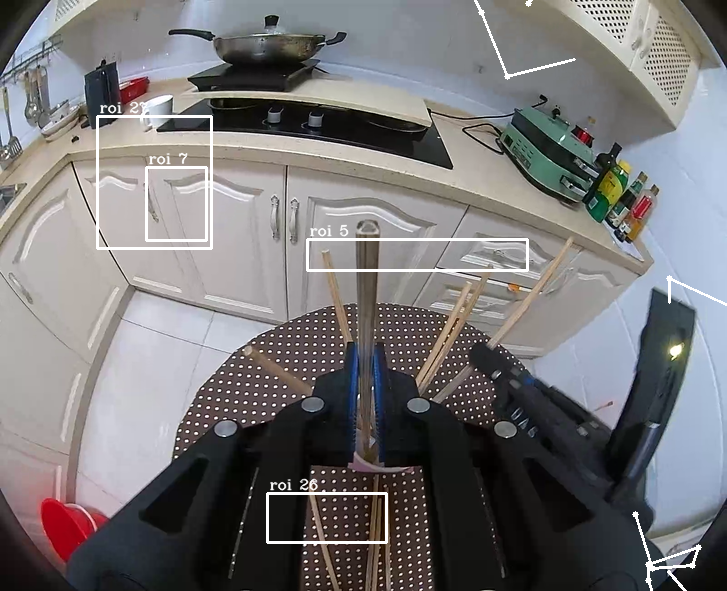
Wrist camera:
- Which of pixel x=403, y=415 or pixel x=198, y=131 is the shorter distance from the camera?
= pixel x=403, y=415
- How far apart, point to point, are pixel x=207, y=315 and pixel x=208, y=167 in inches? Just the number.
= 28.3
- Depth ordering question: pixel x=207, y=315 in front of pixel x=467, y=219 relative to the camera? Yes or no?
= No
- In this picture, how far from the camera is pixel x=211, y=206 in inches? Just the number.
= 24.0
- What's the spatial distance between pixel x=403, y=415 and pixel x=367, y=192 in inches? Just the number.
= 21.2
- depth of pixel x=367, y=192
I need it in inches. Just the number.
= 22.3
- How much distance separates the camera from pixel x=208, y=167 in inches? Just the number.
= 20.5
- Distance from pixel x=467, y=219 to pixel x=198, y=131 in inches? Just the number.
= 25.9
